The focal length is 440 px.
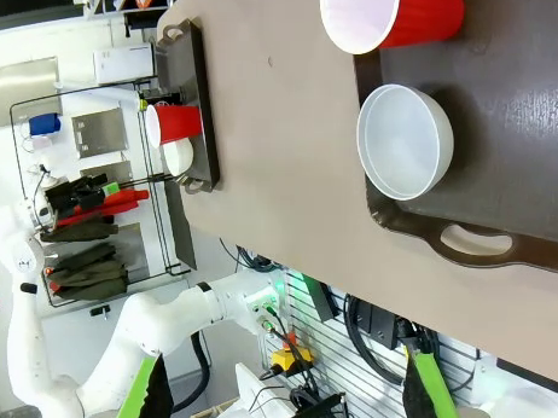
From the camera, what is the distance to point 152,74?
3.911 metres

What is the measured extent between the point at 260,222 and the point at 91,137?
3612 millimetres

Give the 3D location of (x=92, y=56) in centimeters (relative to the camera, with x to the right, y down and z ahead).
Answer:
(-178.1, -149.8, 378.9)

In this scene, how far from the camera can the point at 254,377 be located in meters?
1.300

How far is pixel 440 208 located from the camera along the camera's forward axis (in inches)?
17.68

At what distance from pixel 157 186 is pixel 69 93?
4.185 ft

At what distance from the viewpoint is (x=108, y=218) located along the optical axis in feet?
13.064

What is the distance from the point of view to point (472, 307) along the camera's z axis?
0.435 metres

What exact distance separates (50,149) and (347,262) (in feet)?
12.908

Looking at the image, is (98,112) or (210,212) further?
(98,112)

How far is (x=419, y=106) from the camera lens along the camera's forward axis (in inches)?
17.15

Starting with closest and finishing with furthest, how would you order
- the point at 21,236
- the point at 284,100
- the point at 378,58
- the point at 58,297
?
the point at 378,58 < the point at 284,100 < the point at 21,236 < the point at 58,297

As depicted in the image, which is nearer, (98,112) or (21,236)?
(21,236)

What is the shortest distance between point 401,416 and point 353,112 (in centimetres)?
62.0

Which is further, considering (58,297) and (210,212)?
(58,297)

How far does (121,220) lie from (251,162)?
3.595 meters

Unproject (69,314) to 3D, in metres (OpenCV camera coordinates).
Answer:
(-2.149, 1.051, 4.033)

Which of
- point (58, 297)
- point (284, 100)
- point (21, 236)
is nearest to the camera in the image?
point (284, 100)

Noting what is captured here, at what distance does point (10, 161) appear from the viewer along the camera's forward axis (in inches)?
142.51

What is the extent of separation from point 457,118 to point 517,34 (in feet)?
0.358

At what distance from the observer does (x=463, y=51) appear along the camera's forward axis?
1.234 ft

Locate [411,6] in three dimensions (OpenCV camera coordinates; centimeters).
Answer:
(10.1, -15.8, 30.4)

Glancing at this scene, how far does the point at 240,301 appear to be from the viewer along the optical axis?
1102mm
